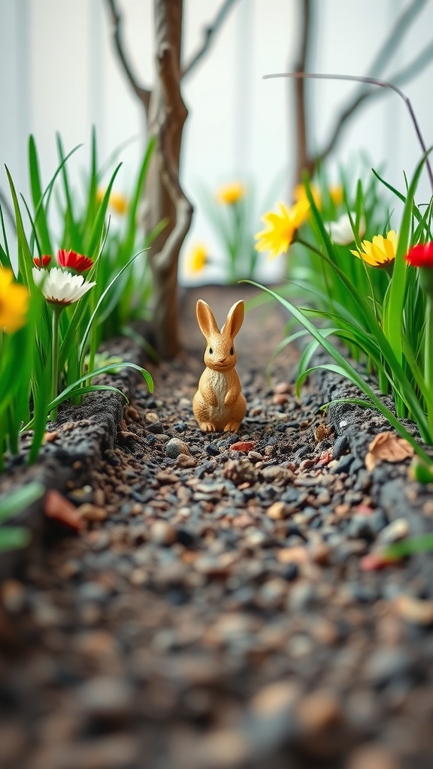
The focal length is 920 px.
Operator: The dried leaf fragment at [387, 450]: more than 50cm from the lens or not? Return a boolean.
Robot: false
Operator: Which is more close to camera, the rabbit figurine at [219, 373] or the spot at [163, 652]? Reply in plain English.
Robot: Between the rabbit figurine at [219, 373] and the spot at [163, 652], the one that comes first in depth is the spot at [163, 652].
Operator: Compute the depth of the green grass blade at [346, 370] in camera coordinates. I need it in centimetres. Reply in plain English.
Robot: Along the camera's viewing axis, the green grass blade at [346, 370] is 34.3cm out.
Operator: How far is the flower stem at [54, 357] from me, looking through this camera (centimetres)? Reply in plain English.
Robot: Relative to the camera, the flower stem at [54, 357] sits at a depth of 33.9cm.
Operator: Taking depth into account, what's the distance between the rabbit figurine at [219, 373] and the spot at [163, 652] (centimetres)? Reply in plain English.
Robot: A string stretched from the rabbit figurine at [219, 373] to the spot at [163, 652] would measure 15.2cm.
